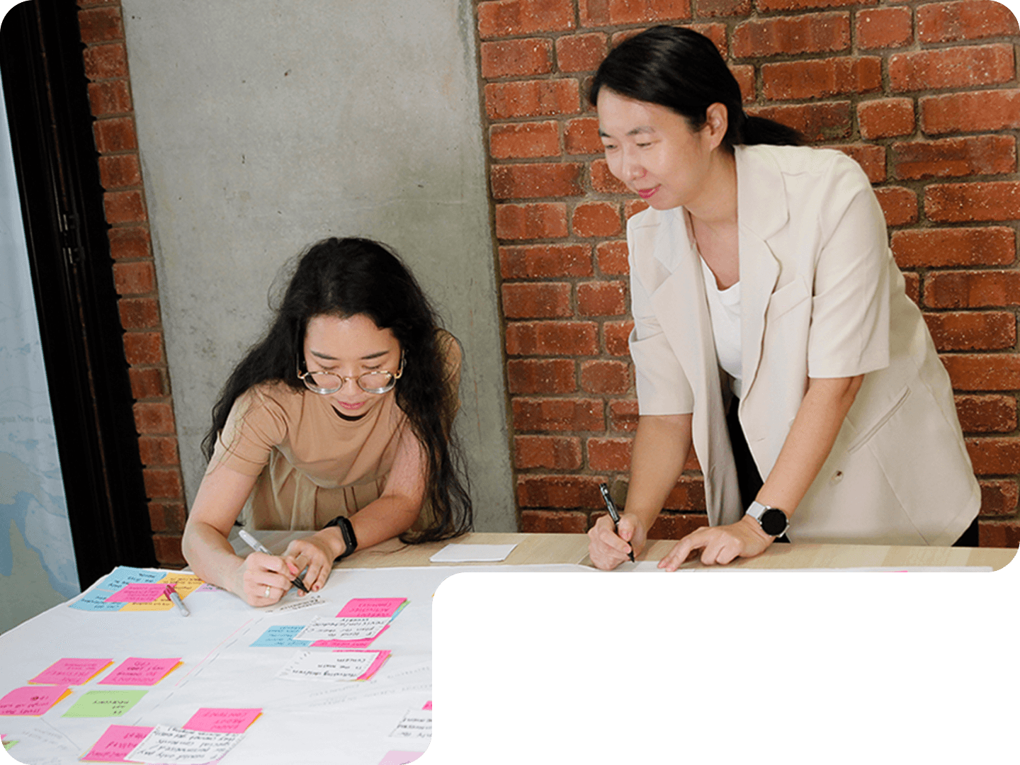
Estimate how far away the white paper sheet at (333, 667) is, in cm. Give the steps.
Endpoints: (284, 667), (381, 665)
Real size ≈ 11.8 cm
Apparent size = √((381 − 284)² + (667 − 665)²) = 97 px
Focal length ≈ 910 px
Distance = focal length × real size ÷ apparent size = 910 × 11.8 ÷ 97 = 110.7 cm
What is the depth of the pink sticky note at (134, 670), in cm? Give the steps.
Endpoints: (98, 682), (180, 661)
Real size ≈ 10.6 cm
Apparent size = √((180 − 98)² + (682 − 661)²) = 85 px
Distance = focal length × real size ÷ apparent size = 910 × 10.6 ÷ 85 = 113.5 cm
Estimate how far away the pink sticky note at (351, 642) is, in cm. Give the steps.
Endpoints: (311, 644), (388, 627)
Real size ≈ 9.9 cm
Apparent size = √((388 − 311)² + (644 − 627)²) = 79 px
Distance = focal length × real size ÷ apparent size = 910 × 9.9 ÷ 79 = 114.0 cm
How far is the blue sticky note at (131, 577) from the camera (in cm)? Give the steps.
Endpoints: (96, 587), (166, 572)
Real size ≈ 11.4 cm
Apparent size = √((166 − 96)² + (587 − 572)²) = 72 px
Distance = focal length × real size ÷ apparent size = 910 × 11.4 ÷ 72 = 144.1 cm
